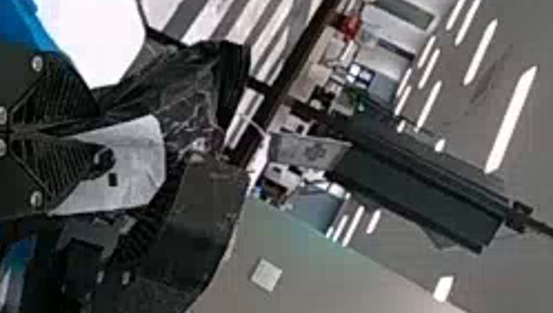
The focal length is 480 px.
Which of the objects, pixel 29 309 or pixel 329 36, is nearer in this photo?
pixel 29 309

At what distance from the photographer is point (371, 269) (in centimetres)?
241.4

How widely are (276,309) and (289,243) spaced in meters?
0.326

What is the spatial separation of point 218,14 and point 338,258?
77.12 inches

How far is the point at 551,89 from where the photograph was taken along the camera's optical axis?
14.369 feet

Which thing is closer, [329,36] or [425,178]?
[329,36]

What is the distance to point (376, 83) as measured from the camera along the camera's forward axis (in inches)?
345.69

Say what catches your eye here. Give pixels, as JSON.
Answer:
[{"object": "pale label", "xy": [121, 167]}]

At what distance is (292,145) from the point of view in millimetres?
1482

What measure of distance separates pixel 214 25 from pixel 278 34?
90.58 inches

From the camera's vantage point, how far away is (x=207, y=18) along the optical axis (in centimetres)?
324.0

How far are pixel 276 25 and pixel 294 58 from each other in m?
4.018

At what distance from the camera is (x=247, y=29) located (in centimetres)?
432.7

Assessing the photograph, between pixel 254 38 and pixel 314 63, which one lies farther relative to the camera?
pixel 254 38

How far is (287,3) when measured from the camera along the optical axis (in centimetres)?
526.7

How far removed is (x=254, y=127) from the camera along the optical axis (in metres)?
1.396

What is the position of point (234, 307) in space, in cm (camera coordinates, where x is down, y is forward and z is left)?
(73.8, 238.4, 21.1)

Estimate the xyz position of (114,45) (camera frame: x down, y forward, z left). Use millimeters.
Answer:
(-176, 736, 257)
